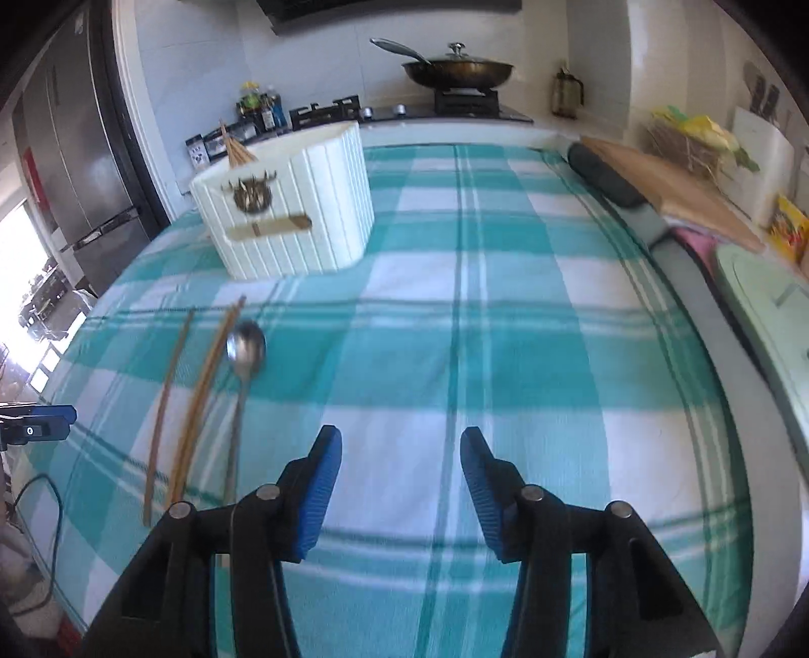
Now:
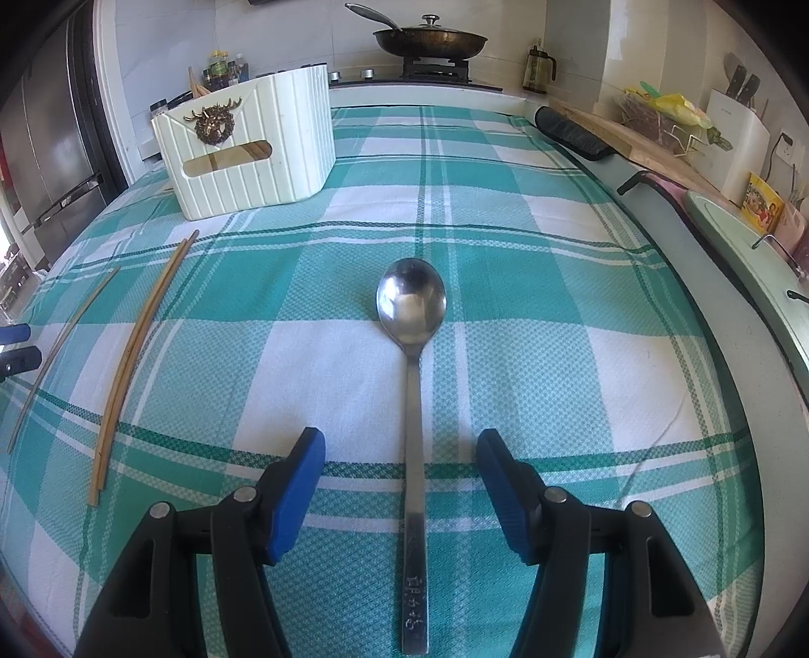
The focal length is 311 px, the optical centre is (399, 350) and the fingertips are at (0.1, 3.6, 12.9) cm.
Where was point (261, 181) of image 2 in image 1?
[304, 252]
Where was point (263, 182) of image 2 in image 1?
[306, 253]
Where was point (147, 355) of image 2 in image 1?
[209, 426]
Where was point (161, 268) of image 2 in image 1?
[212, 333]
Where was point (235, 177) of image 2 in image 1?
[278, 247]
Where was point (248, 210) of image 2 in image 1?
[292, 277]
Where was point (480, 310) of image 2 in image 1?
[508, 396]
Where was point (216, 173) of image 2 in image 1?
[259, 242]
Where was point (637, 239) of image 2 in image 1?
[665, 302]
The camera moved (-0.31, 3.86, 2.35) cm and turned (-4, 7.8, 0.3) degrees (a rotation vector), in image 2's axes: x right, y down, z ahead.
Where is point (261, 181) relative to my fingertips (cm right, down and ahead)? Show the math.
In image 1: (304, 252)
Lens distortion: too large to triangulate
Depth by eye ~ 22.5 cm
Right of the camera ~ -12.1 cm
Down from the camera ~ -14.8 cm
Offset = (right, down, depth) - fingertips = (-12.1, -14.8, 22.5) - (0.1, 3.6, 12.9) = (-12.2, -18.4, 9.6) cm
Is that point where the fingertips would close? no
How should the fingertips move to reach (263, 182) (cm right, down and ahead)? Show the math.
In image 1: (306, 253)
Lens distortion: too large to triangulate
Depth by eye ~ 22.7 cm
Right of the camera ~ -12.0 cm
Down from the camera ~ -14.8 cm
Offset = (right, down, depth) - fingertips = (-12.0, -14.8, 22.7) - (0.1, 3.6, 12.9) = (-12.1, -18.4, 9.8) cm
Is that point where the fingertips would close? no
